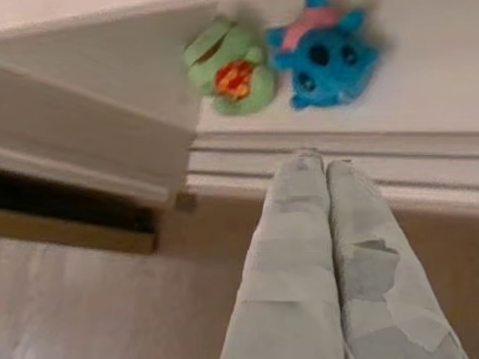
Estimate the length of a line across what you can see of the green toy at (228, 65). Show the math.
Physical size ~ 16.4 cm
Endpoints: (199, 36), (267, 104)
Size in pixels = sqrt((267 - 199)**2 + (104 - 36)**2) = 96 px
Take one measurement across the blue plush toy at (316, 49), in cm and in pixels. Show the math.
Physical size ~ 12.9 cm
Endpoints: (274, 63), (357, 36)
Size in pixels = sqrt((357 - 274)**2 + (63 - 36)**2) = 87 px
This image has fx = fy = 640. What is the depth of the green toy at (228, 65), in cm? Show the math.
Depth = focal length * physical size / size in pixels = 640 * 16.4 / 96 = 109.3 cm
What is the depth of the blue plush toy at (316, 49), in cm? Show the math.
Depth = focal length * physical size / size in pixels = 640 * 12.9 / 87 = 94.9 cm
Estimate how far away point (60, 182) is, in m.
1.090
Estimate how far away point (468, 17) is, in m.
0.865
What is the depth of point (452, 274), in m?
0.906
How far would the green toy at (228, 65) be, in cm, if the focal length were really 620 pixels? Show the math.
Depth = focal length * physical size / size in pixels = 620 * 16.4 / 96 = 105.9 cm
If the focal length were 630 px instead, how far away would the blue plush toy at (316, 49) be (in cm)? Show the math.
Depth = focal length * physical size / size in pixels = 630 * 12.9 / 87 = 93.4 cm
